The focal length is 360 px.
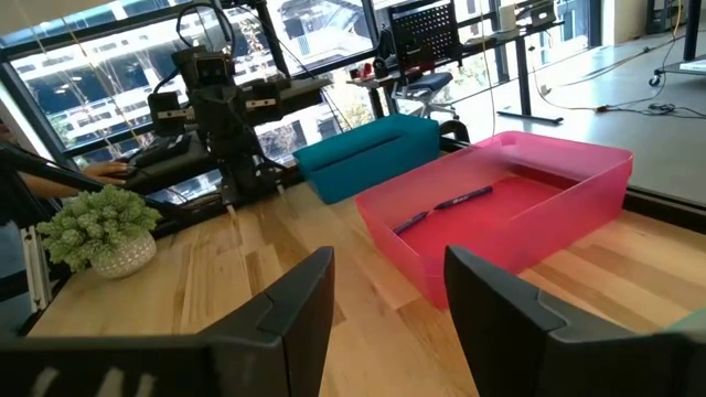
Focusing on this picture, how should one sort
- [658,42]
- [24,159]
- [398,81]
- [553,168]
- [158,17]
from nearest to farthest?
[553,168] → [24,159] → [398,81] → [158,17] → [658,42]

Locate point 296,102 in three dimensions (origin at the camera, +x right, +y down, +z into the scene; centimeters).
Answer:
(-19.9, -30.7, 113.5)

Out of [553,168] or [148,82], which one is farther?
[148,82]

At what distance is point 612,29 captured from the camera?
14.992 feet

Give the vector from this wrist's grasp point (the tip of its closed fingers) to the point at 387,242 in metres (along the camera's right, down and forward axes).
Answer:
(0.021, 0.030, 0.292)

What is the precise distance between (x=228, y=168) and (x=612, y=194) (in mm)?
635

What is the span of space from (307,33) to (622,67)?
135.06 inches

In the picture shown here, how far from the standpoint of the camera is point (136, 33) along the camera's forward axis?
311.0cm

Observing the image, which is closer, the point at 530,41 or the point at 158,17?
the point at 158,17

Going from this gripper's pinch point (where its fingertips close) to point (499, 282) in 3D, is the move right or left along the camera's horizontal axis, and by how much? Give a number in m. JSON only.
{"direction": "right", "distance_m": 0.021}

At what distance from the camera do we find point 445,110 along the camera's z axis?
12.306 ft

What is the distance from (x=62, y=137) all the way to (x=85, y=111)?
306 millimetres

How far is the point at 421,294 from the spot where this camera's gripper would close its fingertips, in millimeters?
272

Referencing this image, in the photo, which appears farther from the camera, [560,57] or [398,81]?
[560,57]

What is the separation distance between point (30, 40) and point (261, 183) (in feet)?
11.58

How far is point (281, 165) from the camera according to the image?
0.79 metres

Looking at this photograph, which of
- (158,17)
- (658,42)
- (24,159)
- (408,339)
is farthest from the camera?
(658,42)

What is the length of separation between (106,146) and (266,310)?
404.7cm

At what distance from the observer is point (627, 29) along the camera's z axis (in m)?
4.62

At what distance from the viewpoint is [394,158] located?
0.64m

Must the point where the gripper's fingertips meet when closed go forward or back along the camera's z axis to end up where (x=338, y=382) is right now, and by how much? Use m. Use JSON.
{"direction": "forward", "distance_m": 0.187}

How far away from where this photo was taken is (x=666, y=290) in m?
0.29

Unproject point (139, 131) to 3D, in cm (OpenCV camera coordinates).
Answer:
(-207.8, -63.5, 336.6)

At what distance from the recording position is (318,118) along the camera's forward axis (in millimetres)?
3385

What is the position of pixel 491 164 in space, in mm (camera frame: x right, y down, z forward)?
(192, -49, 520)

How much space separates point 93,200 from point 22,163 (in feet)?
0.55

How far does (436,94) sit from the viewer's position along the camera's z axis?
3617 millimetres
